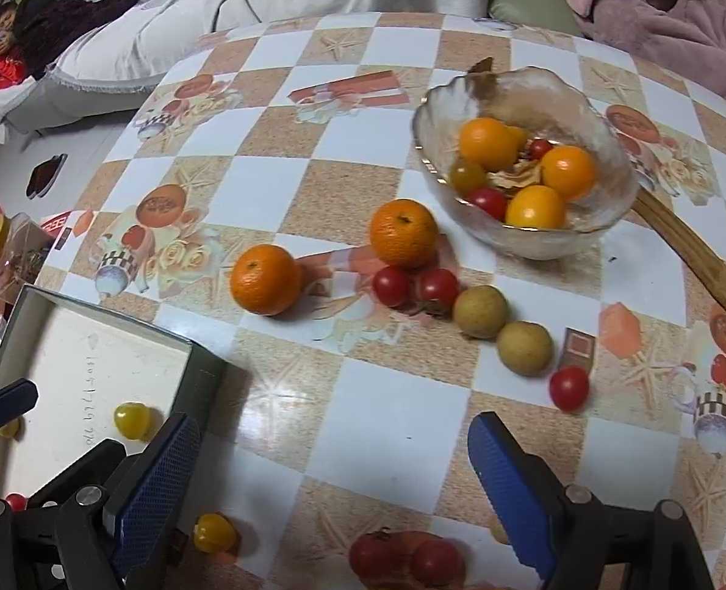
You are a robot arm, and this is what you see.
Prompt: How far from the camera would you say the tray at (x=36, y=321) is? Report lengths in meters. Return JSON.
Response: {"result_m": 0.239}

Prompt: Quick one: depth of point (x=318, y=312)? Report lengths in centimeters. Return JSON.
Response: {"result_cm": 20.5}

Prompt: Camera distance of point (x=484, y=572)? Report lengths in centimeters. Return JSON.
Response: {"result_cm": 13.6}

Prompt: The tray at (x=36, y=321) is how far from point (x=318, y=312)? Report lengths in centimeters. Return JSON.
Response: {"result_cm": 26.6}

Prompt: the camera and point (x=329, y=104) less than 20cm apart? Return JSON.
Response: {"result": false}

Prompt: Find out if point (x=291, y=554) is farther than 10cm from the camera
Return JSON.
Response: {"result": true}

